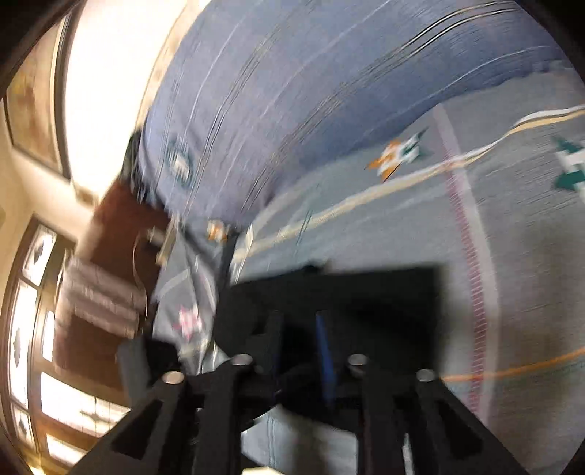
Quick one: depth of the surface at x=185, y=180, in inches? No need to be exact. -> 21
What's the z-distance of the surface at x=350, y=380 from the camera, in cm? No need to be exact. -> 7
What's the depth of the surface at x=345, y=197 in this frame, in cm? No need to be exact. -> 30
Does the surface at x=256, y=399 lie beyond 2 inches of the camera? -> Yes
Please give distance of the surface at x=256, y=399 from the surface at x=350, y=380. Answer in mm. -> 33
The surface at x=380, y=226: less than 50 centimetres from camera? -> Yes
